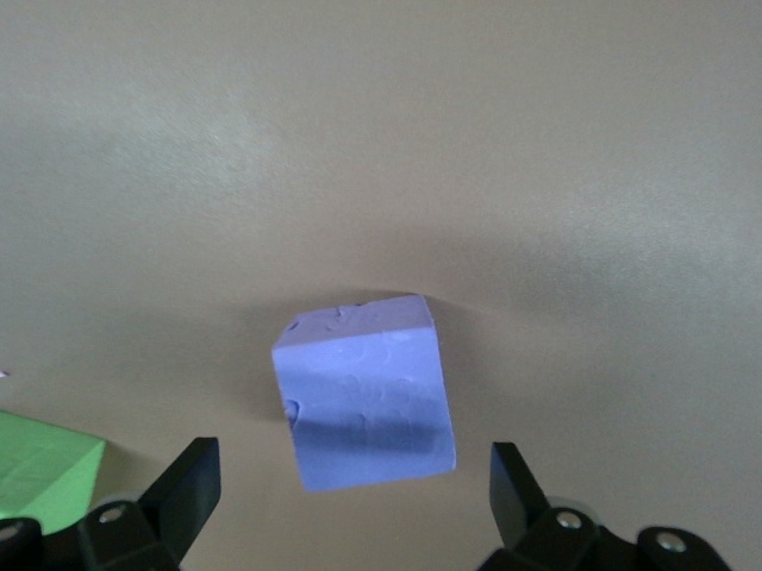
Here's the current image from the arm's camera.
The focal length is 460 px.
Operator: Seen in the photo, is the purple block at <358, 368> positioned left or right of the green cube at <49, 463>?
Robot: right
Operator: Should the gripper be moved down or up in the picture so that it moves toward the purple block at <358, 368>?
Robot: up
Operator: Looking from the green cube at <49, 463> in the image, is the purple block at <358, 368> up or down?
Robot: up
